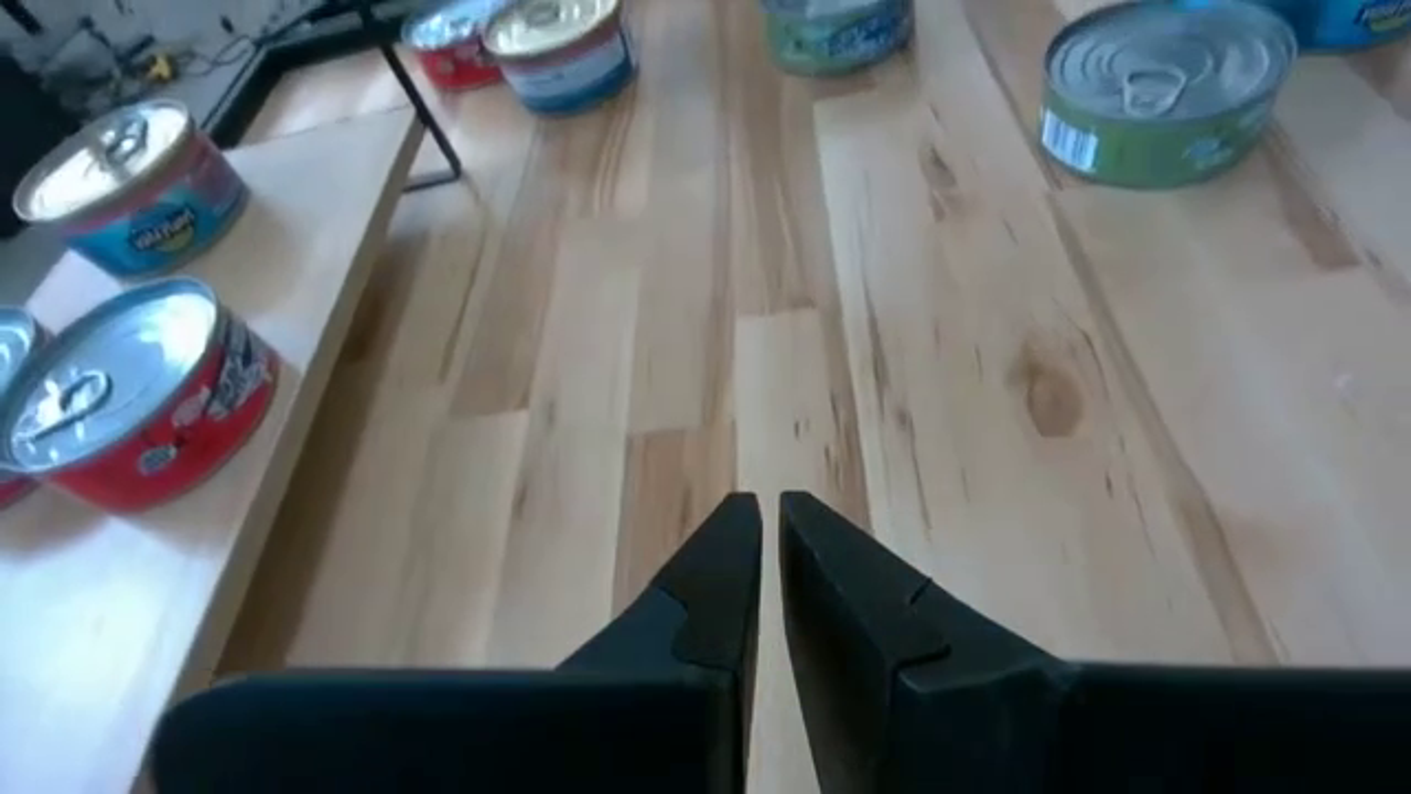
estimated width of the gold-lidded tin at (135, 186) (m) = 0.076
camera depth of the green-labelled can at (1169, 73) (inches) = 10.8
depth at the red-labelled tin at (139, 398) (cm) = 23.9
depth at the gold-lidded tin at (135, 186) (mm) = 314
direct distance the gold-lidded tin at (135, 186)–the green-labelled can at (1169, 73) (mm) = 437
